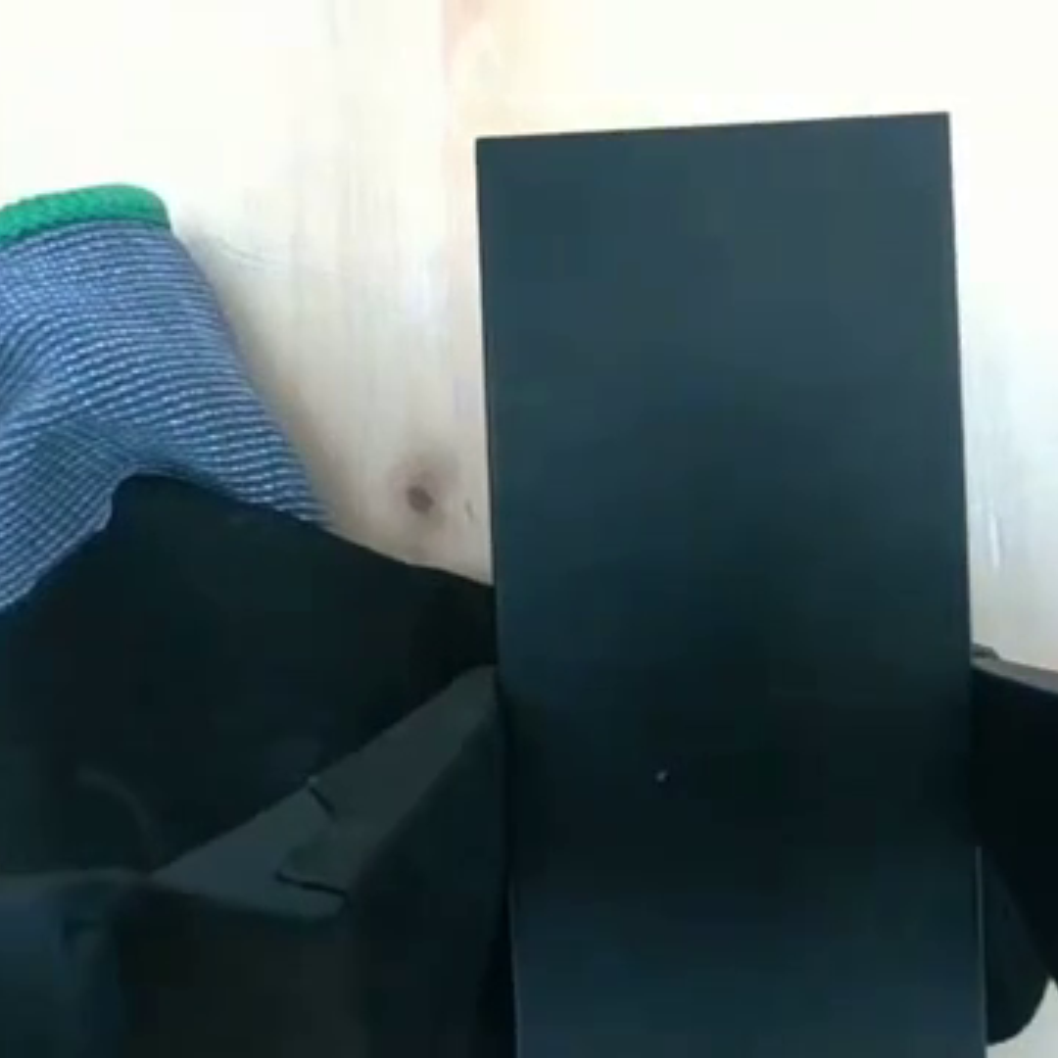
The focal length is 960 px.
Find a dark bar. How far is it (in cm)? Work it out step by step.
Pixel: (721, 365)
Edge pixels: (501, 604), (965, 585)
Size in pixels = √((965 - 501)² + (604 - 585)²) = 464 px
True size ≈ 4.7 cm
Depth = focal length × true size / size in pixels = 960 × 4.7 / 464 = 9.7 cm
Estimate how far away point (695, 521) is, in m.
0.096
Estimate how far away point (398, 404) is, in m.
0.133
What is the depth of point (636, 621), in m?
0.097
